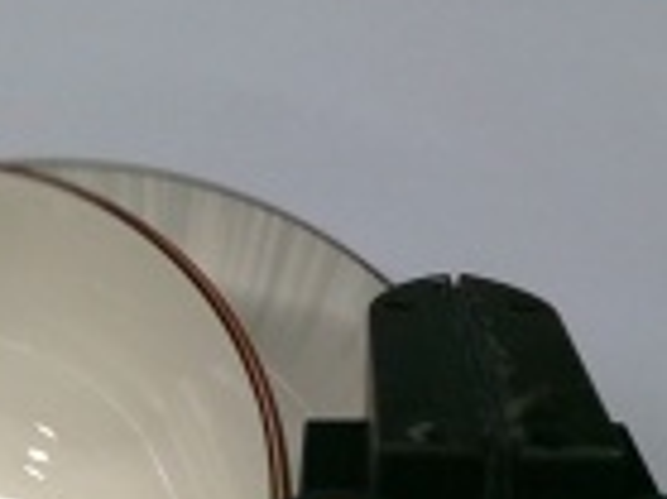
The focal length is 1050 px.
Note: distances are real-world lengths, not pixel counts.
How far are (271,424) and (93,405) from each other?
46 mm

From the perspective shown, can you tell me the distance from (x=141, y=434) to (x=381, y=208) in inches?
4.11

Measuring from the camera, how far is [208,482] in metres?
0.146

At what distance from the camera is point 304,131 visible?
0.256 meters

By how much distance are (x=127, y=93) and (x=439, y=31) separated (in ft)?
0.273

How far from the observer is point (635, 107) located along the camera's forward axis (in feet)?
0.860

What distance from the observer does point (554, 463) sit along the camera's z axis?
7.5 centimetres

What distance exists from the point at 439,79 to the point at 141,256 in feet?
0.467

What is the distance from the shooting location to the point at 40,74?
0.269 metres

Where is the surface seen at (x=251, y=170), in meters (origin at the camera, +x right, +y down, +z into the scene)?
(-0.019, -0.019, 0.248)

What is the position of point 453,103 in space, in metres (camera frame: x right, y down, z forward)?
(0.030, -0.037, 0.263)

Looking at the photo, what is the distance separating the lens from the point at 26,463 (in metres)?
0.161

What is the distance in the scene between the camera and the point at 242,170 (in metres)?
0.248

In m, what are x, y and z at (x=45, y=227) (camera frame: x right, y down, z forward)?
(-0.041, -0.003, 0.149)

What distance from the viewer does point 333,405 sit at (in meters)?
0.197

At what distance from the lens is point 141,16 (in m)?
0.282

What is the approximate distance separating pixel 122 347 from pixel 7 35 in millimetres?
156
